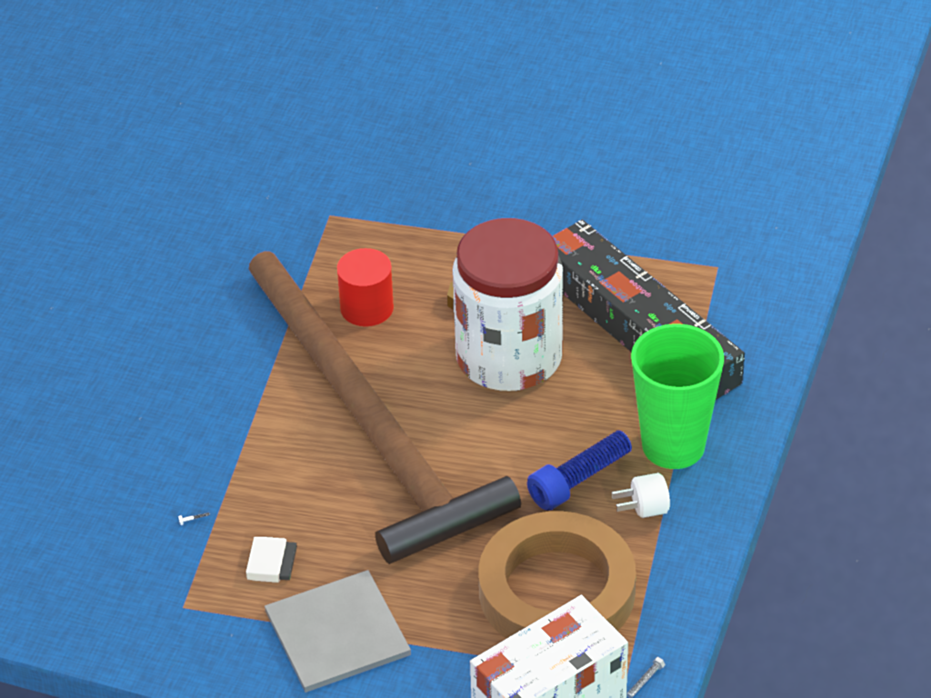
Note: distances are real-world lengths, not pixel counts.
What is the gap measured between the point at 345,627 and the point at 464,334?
27.1cm

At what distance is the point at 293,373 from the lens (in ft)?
7.05

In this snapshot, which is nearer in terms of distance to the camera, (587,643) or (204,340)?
(587,643)

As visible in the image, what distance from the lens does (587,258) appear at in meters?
2.18

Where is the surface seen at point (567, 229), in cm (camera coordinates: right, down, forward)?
(8.3, -9.7, 220.5)

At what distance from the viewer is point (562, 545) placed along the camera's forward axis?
6.584 feet

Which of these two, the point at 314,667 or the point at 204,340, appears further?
the point at 204,340

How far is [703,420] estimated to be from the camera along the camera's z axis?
6.665 feet

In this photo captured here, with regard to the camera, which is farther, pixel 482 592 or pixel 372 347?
pixel 372 347

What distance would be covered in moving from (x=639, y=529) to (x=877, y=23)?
64.4 cm

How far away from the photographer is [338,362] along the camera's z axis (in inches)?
83.49

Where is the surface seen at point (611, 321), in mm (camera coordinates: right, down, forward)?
(116, -22, 2158)

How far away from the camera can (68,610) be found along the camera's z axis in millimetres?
1984

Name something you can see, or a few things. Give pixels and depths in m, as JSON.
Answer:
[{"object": "plug", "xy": [645, 495], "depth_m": 2.015}]

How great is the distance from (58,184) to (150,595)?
0.47 m

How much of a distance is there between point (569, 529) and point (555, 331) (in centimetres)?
18.2

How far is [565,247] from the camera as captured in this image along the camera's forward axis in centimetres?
219.0

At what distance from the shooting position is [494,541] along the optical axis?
6.528 ft
